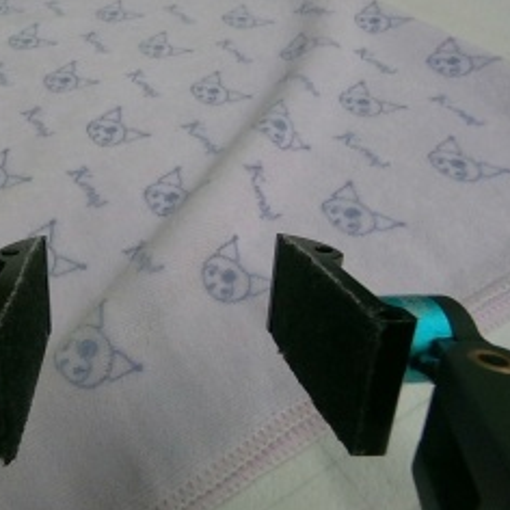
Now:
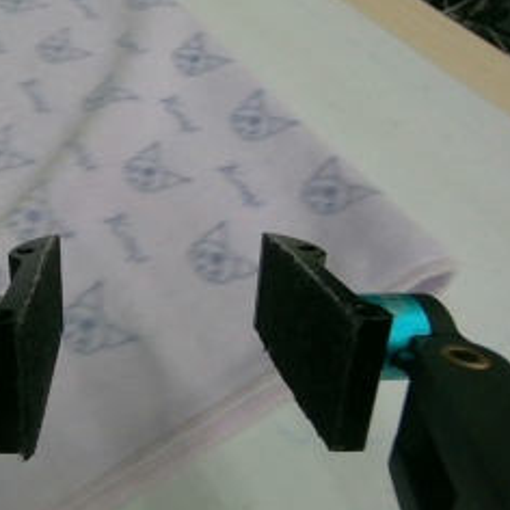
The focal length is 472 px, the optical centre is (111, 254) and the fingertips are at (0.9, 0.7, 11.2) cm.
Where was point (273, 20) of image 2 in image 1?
out of view
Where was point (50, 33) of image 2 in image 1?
[230, 8]
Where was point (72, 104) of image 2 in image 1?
[271, 56]
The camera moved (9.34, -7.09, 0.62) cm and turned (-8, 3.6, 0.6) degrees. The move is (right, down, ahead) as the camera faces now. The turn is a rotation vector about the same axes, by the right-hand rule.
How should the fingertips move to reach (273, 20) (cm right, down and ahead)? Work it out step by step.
In image 1: out of view, so can't triangulate
Depth by eye ≈ 28.1 cm
Right of the camera ≈ 9.7 cm
Down from the camera ≈ -14.1 cm
From the fingertips = (right, down, depth) − fingertips = (9.7, -14.1, 28.1) − (0.9, 0.7, 11.2) = (8.8, -14.8, 16.9) cm
Between the fingers? no
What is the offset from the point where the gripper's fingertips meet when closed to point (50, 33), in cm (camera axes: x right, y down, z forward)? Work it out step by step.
In image 1: (230, 8)
Lens distortion: small
Corrected for the turn = (230, 8) rotated by (8, -3.6, -0.6) degrees = (205, -80)
Disparity in x = 205 − 50 = 155 px
Pixels from centre = 205 − 111 = 94 px
Depth = (focal length × move right − pixels from centre × move ahead) ÷ disparity = (472 × 9.34 − 94 × 0.62) ÷ 155 = (4408.48 − 58.28) ÷ 155 = 4350.2 ÷ 155 = 28.1 cm
Right of the camera ≈ -3.7 cm
Down from the camera ≈ -13.3 cm
From the fingertips = (right, down, depth) − fingertips = (-3.7, -13.3, 28.1) − (0.9, 0.7, 11.2) = (-4.6, -14.0, 16.9) cm
Between the fingers? no
